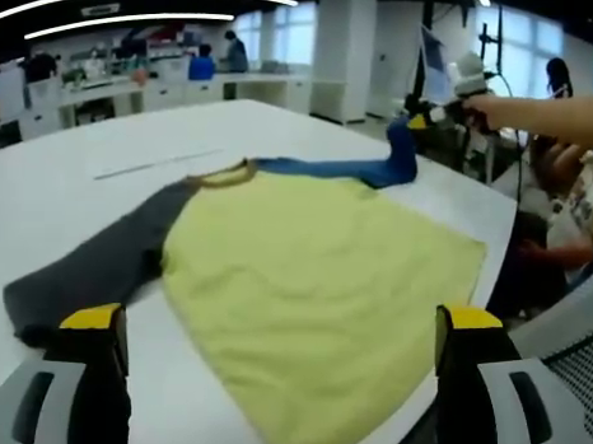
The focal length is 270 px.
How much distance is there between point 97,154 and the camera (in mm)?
509

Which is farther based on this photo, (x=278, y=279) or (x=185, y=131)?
(x=185, y=131)

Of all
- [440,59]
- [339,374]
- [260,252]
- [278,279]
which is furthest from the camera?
[440,59]

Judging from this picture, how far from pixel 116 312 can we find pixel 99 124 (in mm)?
1019

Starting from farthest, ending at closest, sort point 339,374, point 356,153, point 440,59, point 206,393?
point 440,59
point 356,153
point 339,374
point 206,393

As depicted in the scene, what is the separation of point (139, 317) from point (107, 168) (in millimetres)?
400

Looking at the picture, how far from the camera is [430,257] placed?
1.031 feet

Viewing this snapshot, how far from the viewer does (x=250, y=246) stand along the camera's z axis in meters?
0.308

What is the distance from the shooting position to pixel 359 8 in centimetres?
316.0

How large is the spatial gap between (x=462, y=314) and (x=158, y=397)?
0.202 m

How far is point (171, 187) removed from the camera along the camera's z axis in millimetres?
398

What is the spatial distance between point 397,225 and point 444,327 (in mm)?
300

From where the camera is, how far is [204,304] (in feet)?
0.760

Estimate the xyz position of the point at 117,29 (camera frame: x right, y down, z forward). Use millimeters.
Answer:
(-3515, -3723, 3409)

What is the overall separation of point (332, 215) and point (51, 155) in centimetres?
74.6

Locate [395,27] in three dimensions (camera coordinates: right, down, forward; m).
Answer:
(1.776, -3.271, 3.517)

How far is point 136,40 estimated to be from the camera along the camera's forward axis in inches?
145.74

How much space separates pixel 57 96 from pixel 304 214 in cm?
251.1

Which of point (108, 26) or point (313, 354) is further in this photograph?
point (108, 26)

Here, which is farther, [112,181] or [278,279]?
[112,181]

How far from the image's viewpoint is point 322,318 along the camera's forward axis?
233mm

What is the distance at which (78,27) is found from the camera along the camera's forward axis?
2.835m

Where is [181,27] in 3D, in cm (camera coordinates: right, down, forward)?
(-237.1, -401.9, 415.5)
